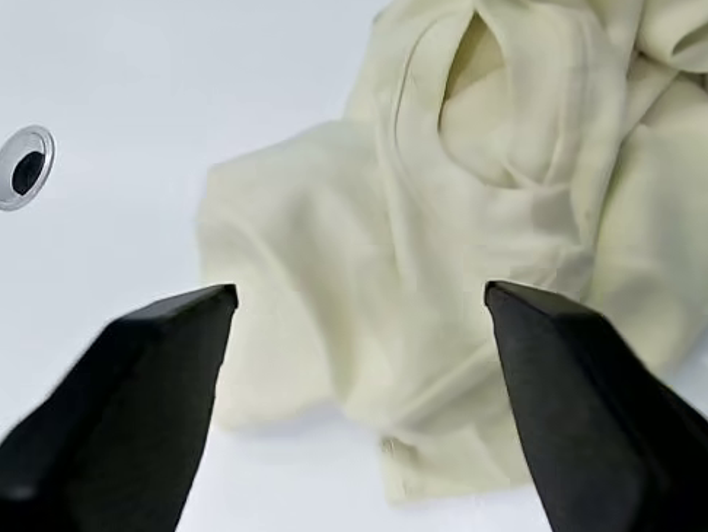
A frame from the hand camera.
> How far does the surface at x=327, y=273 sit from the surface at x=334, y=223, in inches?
0.7 in
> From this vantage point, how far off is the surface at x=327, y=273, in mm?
165 mm
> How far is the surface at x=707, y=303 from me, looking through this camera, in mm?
131 mm
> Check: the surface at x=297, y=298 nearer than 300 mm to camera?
yes
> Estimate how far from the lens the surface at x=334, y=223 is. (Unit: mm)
164 mm
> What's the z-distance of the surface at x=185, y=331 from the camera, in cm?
7.8 cm
